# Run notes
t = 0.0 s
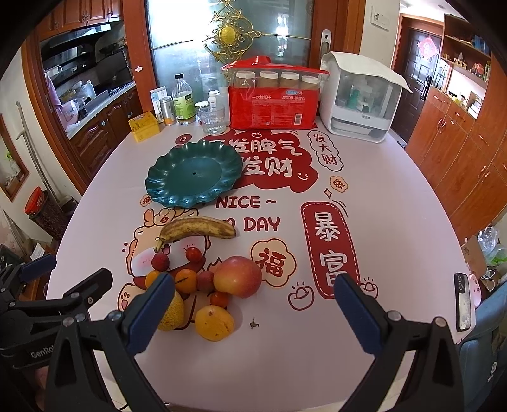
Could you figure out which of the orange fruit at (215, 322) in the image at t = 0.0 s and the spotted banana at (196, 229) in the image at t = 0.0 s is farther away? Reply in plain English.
Between the spotted banana at (196, 229) in the image at t = 0.0 s and the orange fruit at (215, 322) in the image at t = 0.0 s, the one that lies farther from the camera is the spotted banana.

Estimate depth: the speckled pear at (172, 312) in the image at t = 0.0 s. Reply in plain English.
Seen from the camera, the speckled pear at (172, 312) in the image at t = 0.0 s lies at a depth of 9.1 inches.

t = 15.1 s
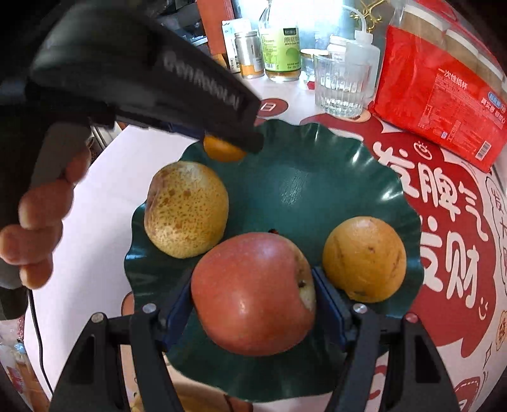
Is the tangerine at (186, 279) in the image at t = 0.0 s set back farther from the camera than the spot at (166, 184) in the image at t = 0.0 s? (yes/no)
No

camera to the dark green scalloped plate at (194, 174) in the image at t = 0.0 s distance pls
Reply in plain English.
The estimated depth of the dark green scalloped plate at (194, 174) in the image at t = 0.0 s from the camera is 17.7 inches.

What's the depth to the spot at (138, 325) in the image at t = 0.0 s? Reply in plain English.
The camera's distance to the spot at (138, 325) in the image at t = 0.0 s comes out to 2.5 inches.

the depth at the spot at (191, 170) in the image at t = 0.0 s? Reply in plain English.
The camera's distance to the spot at (191, 170) in the image at t = 0.0 s comes out to 18.0 inches.

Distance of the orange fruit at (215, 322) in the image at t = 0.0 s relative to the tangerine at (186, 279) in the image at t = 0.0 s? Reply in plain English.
Measured in 3D, the distance from the tangerine at (186, 279) in the image at t = 0.0 s to the orange fruit at (215, 322) in the image at t = 0.0 s is 3.2 inches.

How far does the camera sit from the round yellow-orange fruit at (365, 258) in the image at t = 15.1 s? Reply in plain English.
The range from the camera to the round yellow-orange fruit at (365, 258) in the image at t = 15.1 s is 3.4 inches.

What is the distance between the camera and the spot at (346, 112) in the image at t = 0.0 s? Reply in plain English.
The camera is separated from the spot at (346, 112) in the image at t = 0.0 s by 19.7 inches.

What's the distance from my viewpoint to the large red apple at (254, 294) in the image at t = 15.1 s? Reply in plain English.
The distance between the lens and the large red apple at (254, 294) in the image at t = 15.1 s is 3.0 inches.

